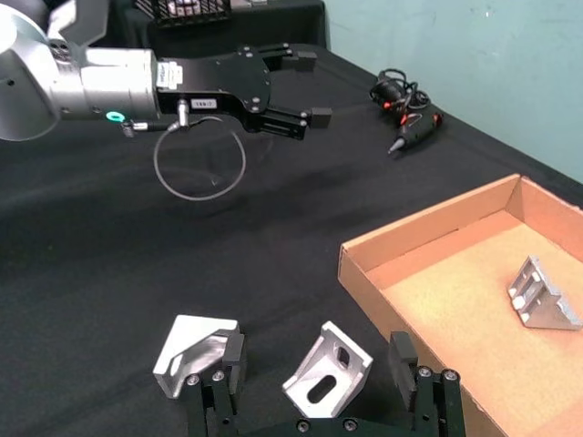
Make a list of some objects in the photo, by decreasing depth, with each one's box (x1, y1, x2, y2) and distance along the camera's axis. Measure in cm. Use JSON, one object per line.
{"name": "black electric screwdriver", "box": [388, 111, 443, 154], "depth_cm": 43.9}
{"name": "brown cardboard box", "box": [339, 175, 583, 437], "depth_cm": 29.5}
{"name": "silver metal bracket", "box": [508, 256, 583, 330], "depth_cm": 24.5}
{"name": "silver metal bracket", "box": [282, 321, 373, 418], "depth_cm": 22.8}
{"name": "silver metal bracket", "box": [153, 315, 240, 399], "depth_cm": 21.5}

